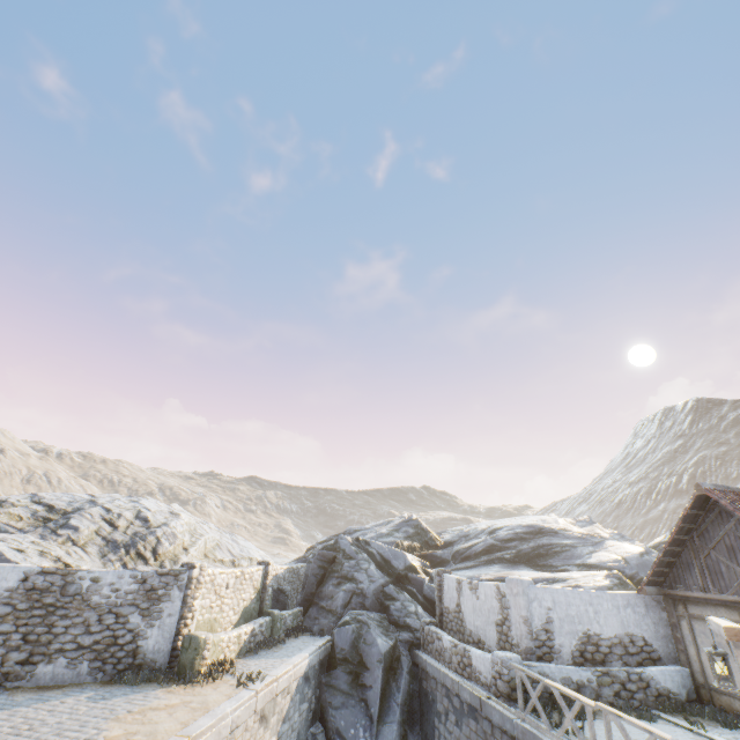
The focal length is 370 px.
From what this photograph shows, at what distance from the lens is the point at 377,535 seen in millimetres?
26156

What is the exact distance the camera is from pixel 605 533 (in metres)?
26.8

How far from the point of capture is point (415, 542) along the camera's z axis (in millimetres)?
27594

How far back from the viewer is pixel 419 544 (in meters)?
27.8

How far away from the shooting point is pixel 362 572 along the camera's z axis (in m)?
19.8

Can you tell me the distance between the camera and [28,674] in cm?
1055

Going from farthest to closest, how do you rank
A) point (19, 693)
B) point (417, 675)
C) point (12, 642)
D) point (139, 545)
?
1. point (139, 545)
2. point (417, 675)
3. point (12, 642)
4. point (19, 693)

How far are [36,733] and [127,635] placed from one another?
384 cm

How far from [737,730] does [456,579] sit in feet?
28.9

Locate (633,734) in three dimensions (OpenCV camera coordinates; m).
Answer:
(6.55, 9.08, 9.21)

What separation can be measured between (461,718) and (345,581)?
8.59m

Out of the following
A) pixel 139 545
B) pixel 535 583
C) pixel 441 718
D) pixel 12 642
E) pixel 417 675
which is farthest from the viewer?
pixel 535 583

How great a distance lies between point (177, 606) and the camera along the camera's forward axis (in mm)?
12516

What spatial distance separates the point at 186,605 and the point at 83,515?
11208 mm

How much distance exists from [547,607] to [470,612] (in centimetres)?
370

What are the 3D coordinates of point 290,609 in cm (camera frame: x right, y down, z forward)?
(-452, 1368, 2109)

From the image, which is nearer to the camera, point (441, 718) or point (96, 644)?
point (96, 644)

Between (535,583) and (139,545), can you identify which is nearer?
(139,545)

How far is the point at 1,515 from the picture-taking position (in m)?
17.6

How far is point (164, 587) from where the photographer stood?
12570 millimetres

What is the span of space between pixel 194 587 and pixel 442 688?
9.86 meters

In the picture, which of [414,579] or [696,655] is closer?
[696,655]

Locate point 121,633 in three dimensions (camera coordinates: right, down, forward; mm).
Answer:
(-7850, 8326, 11711)
